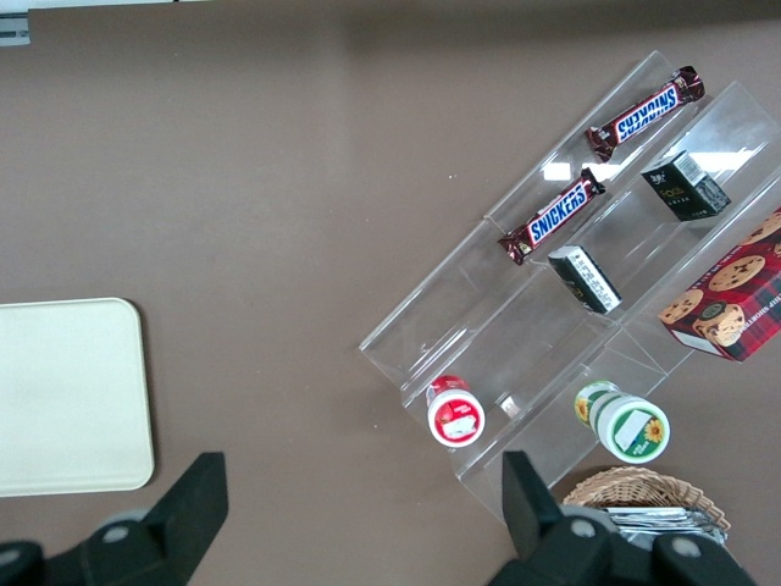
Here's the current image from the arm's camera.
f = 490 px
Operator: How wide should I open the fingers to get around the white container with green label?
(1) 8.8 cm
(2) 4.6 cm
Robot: (2) 4.6 cm
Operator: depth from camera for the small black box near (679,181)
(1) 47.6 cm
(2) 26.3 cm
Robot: (1) 47.6 cm
